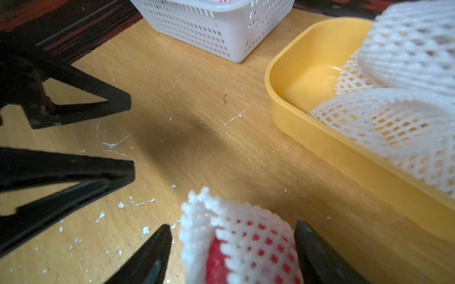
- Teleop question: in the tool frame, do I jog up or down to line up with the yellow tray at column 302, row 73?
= up
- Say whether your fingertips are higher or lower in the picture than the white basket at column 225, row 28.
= lower
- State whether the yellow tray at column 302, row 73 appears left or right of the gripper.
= right
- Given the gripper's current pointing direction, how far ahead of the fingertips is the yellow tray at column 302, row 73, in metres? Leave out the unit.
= 0.201
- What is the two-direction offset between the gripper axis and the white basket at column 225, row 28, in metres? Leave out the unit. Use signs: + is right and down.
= -0.010, -0.121
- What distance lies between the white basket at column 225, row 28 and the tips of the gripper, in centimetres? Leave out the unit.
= 24.1
